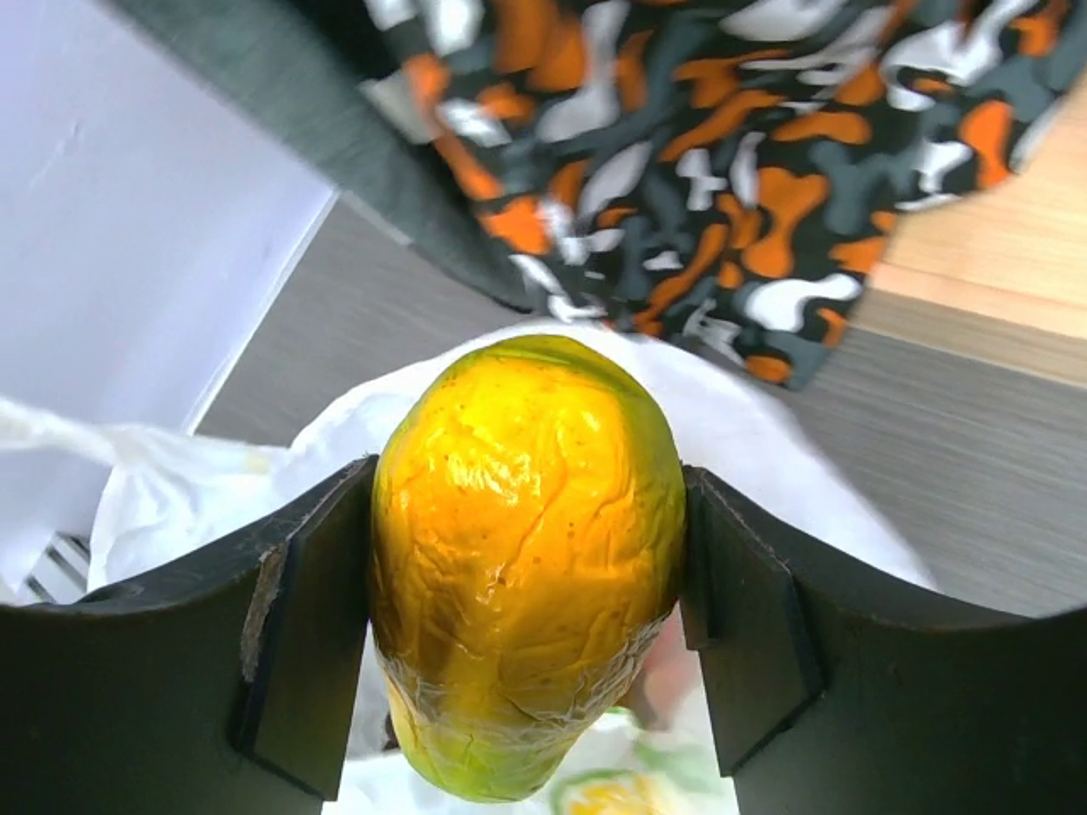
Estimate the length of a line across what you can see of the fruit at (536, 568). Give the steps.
Real size ≈ 5.4 cm
Endpoints: (373, 564), (678, 572)
Apparent size = sqrt((678 - 373)^2 + (572 - 564)^2) = 305 px
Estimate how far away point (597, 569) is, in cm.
10.1
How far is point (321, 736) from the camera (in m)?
0.101
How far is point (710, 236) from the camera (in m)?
0.366
